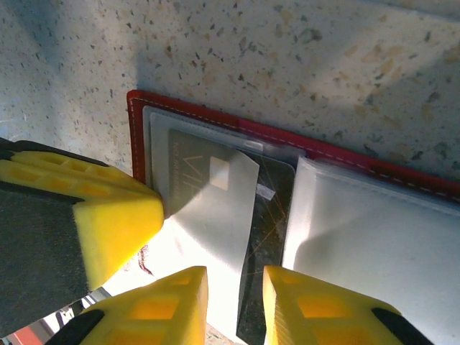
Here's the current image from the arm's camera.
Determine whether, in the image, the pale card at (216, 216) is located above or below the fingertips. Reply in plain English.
The pale card at (216, 216) appears above the fingertips in the image.
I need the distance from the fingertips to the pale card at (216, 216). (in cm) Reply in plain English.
Straight-line range from the fingertips to the pale card at (216, 216): 2.6 centimeters.
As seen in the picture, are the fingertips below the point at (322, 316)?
No.
